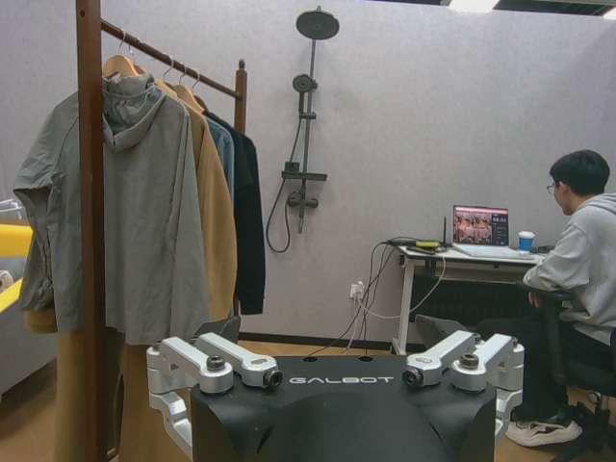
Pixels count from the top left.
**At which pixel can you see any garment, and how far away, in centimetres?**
(248, 219), 128 centimetres

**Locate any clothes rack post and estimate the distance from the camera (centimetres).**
(91, 192), 91 centimetres

